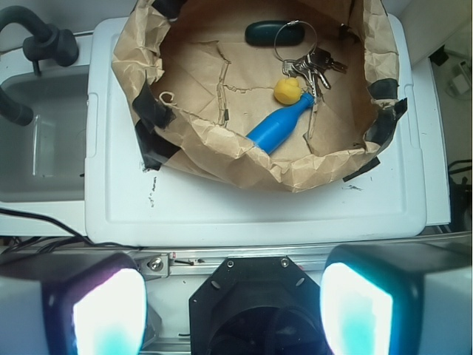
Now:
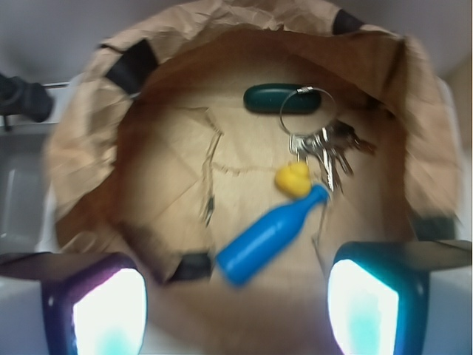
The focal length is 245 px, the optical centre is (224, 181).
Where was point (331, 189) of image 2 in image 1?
[315, 99]
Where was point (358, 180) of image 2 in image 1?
[334, 91]
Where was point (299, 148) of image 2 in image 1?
[290, 70]
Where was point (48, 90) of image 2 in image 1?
[74, 37]
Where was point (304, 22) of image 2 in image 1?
out of view
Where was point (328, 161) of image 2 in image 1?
[312, 79]
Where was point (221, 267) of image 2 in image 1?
hidden
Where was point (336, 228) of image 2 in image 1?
[321, 126]
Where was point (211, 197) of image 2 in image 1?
[225, 109]
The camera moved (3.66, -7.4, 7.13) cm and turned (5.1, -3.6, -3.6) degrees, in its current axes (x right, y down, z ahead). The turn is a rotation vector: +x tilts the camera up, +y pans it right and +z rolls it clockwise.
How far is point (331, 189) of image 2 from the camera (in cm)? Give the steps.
Match in image 1: (315, 99)
Lens distortion: small
Corrected for the turn = (315, 99) rotated by (-5.1, 3.6, 3.6) degrees = (335, 127)
Parallax in y = 127 − 189 = -62 px
Pixels from centre = 127 − 181 = -54 px
Depth = (focal length × move down − pixels from centre × move ahead) ÷ parallax = (245 × (-7.4) − (-54) × 7.13) ÷ (-62) = (-1813 − (-385.02)) ÷ (-62) = -1427.98 ÷ (-62) = 23.0 cm
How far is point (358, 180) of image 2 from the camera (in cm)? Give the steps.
Match in image 1: (334, 91)
Lens distortion: small
Corrected for the turn = (334, 91) rotated by (-5.1, 3.6, 3.6) degrees = (355, 120)
Parallax in y = 120 − 180 = -60 px
Pixels from centre = 120 − 181 = -61 px
Depth = (focal length × move down − pixels from centre × move ahead) ÷ parallax = (245 × (-7.4) − (-61) × 7.13) ÷ (-60) = (-1813 − (-434.93)) ÷ (-60) = -1378.07 ÷ (-60) = 23.0 cm
